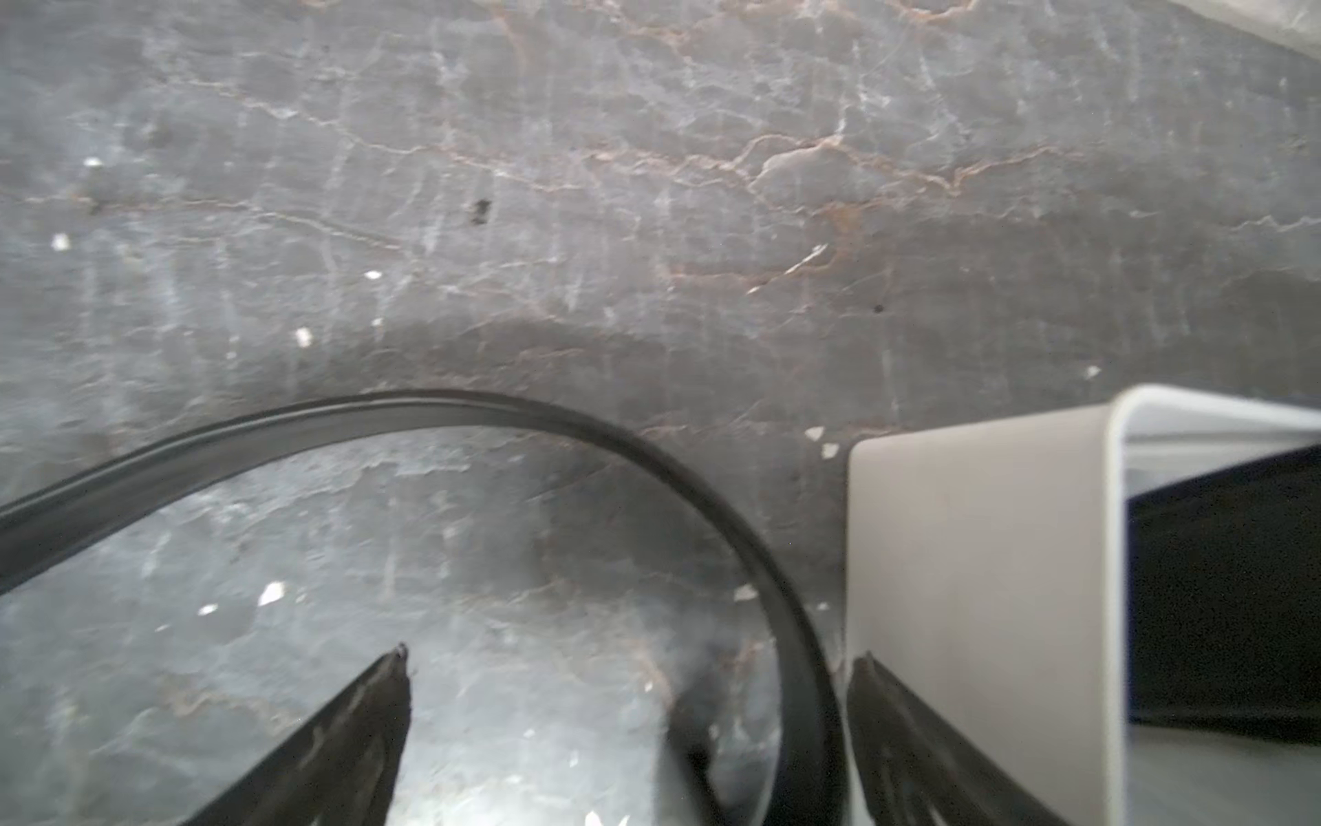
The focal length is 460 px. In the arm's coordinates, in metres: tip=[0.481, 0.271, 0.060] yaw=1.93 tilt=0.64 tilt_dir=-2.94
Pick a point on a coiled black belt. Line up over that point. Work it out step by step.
Coiled black belt: at (814, 752)
Where the gripper would land: (625, 623)
Offset right in the image: about 0.056 m
Offset up in the image: about -0.035 m
Image right, in the arm's axes = (cos(yaw), sin(yaw)) = (cos(1.93), sin(1.93)) = (-0.352, 0.936)
Image up, in the arm's axes = (-sin(yaw), cos(yaw)) = (-0.936, -0.352)
Move = offset right * image right + offset up * image up = 0.056 * (-0.352, 0.936) + (-0.035) * (-0.936, -0.352) = (0.013, 0.065) m
Goal = tip + move = (0.481, 0.271) + (0.013, 0.065) = (0.494, 0.336) m
Length of the move = sqrt(0.013^2 + 0.065^2) = 0.066 m
Lined up already (within 0.02 m)? 0.066 >= 0.02, so no
